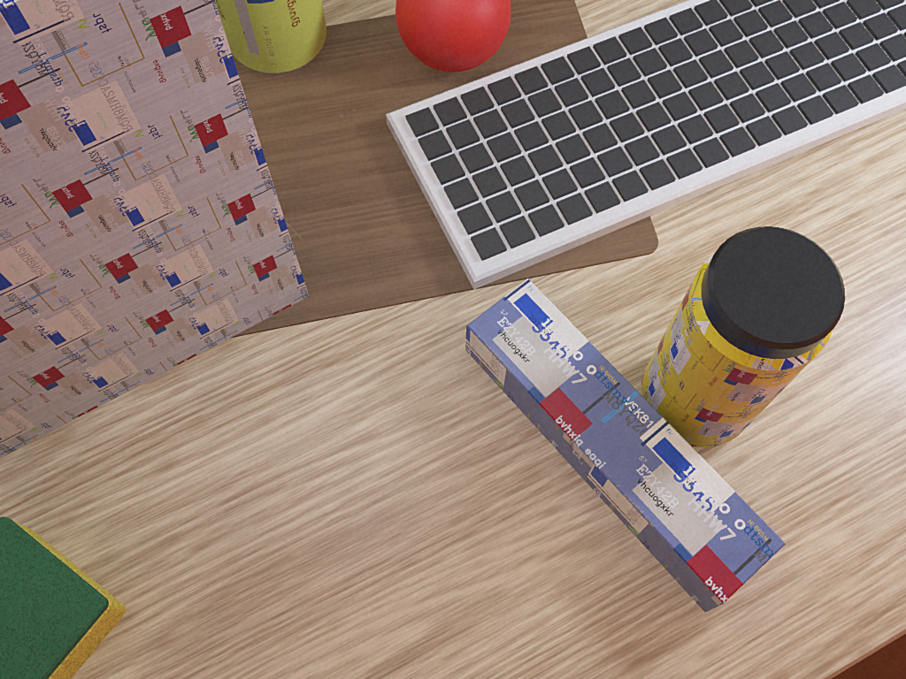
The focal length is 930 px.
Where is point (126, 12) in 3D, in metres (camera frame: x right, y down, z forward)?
(-0.109, -0.110, 0.313)

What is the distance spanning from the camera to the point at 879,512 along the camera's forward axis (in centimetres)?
50.6

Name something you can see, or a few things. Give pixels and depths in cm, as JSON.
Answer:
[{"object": "jar", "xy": [743, 332], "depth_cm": 39.1}]

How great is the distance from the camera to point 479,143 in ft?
1.887

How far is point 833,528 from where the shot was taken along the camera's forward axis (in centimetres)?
50.3

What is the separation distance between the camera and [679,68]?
59.8 centimetres

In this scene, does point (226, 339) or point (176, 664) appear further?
point (226, 339)

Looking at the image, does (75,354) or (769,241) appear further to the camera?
(75,354)

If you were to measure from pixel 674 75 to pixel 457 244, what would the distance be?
186 mm

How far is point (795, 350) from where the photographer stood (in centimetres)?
39.2

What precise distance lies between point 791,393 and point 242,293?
313 mm

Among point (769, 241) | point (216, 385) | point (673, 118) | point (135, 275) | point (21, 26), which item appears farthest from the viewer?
point (673, 118)

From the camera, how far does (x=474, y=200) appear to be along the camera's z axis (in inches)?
22.07

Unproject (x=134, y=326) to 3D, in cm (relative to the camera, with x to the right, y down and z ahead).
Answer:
(-16.2, -0.7, 47.6)

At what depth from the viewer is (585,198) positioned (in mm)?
564

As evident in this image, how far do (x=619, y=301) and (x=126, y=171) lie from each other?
29.5cm

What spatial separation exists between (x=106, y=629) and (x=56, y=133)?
10.23 inches

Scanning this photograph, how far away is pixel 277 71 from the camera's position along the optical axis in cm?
60.9
